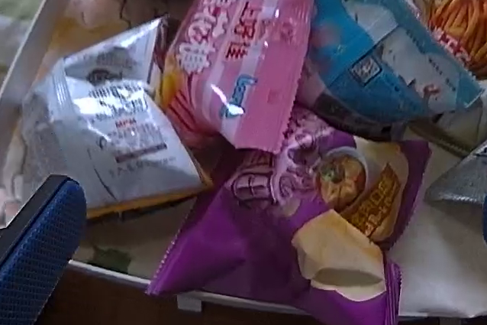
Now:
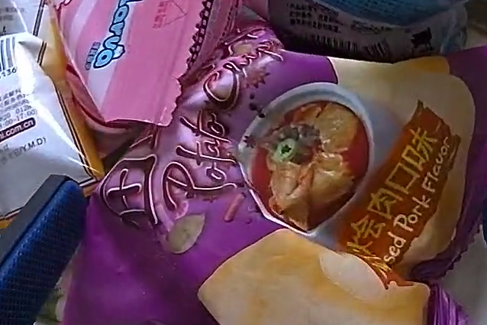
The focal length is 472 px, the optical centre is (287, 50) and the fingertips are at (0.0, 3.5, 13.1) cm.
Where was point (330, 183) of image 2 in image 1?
[348, 193]
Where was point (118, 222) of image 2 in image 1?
[236, 204]
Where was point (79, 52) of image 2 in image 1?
[212, 107]
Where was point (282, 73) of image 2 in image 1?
[332, 139]
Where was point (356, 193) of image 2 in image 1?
[356, 200]
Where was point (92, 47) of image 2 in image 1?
[222, 106]
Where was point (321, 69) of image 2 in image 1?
[349, 140]
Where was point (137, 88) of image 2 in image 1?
[254, 138]
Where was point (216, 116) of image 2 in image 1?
[301, 155]
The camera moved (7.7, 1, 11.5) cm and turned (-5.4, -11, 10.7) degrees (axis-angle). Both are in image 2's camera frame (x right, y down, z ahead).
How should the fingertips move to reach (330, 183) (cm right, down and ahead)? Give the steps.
In image 1: (348, 193)
Lens distortion: small
Without the rotation = (348, 193) rotated by (5.4, 11, -10.7) degrees = (463, 129)
Disparity in x = 463 - 330 = 133 px
Pixels from centre = 463 - 287 = 176 px
Depth = (focal length * move right - pixels from centre * move ahead) / disparity = (472 * 7.7 - 176 * 11.5) / 133 = (3634.4 - 2024) / 133 = 1610.4 / 133 = 12.1 cm
Right of the camera = (x - centre x) * depth / focal length = (330 - 287) * 12.1 / 472 = 1.1 cm
Down from the camera = (y - centre y) * depth / focal length = (183 - 50) * 12.1 / 472 = 3.4 cm
Offset = (right, down, depth) - fingertips = (1.1, 3.4, 12.1) - (0.0, 3.5, 13.1) = (1.1, -0.1, -1.0) cm
Between the fingers? yes
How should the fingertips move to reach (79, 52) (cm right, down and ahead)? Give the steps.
In image 1: (212, 107)
Lens distortion: large, but it mostly cancels out here
Without the rotation = (212, 107) rotated by (5.4, 11, -10.7) degrees = (311, 66)
Disparity in x = 311 - 79 = 232 px
Pixels from centre = 311 - 287 = 24 px
Depth = (focal length * move right - pixels from centre * move ahead) / disparity = (472 * 7.7 - 24 * 11.5) / 232 = (3634.4 - 276) / 232 = 3358.4 / 232 = 14.5 cm
Right of the camera ~ -6.8 cm
Down from the camera ~ 0.0 cm
Offset = (right, down, depth) - fingertips = (-6.8, 0.0, 14.5) - (0.0, 3.5, 13.1) = (-6.8, -3.5, 1.4) cm
Between the fingers? no
